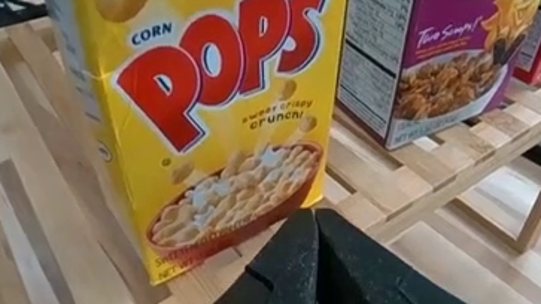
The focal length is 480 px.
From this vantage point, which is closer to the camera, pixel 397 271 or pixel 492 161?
pixel 397 271

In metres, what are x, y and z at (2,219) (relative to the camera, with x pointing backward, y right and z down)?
(-0.182, -0.102, 0.026)

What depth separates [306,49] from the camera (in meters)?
0.138

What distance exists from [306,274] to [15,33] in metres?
0.296

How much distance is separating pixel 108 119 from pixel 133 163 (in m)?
0.015

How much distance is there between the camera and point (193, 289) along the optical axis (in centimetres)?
15.9

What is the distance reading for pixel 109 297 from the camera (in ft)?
0.514

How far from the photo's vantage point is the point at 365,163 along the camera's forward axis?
0.206 m

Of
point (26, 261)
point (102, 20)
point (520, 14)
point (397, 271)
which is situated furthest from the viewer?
point (520, 14)

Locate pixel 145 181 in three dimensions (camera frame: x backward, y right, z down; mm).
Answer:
(-131, -34, 8)

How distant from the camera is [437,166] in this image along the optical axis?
205 millimetres

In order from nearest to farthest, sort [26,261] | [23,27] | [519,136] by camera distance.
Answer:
[26,261]
[519,136]
[23,27]

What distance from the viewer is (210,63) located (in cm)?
12.3

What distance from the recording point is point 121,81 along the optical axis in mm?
111

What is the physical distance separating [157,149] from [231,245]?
56 mm

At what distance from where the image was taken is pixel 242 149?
0.145 m

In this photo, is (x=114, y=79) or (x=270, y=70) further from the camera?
(x=270, y=70)

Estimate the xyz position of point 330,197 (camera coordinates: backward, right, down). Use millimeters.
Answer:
(-191, 24, 18)

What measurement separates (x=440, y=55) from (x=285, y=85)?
0.263 feet

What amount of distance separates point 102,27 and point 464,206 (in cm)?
37.4

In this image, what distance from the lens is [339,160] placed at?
0.208m

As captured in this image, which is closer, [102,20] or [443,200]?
[102,20]

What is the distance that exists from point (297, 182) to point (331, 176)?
1.29 inches
